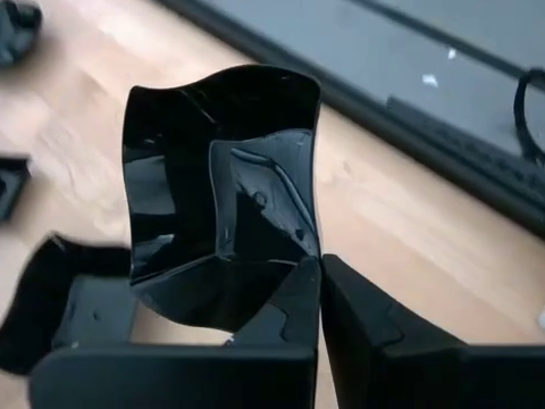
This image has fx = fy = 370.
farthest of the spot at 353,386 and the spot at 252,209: spot at 252,209
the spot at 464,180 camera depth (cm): 27.4
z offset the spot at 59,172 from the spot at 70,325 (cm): 6.1
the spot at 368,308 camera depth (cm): 7.0
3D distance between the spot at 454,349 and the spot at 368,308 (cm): 3.5
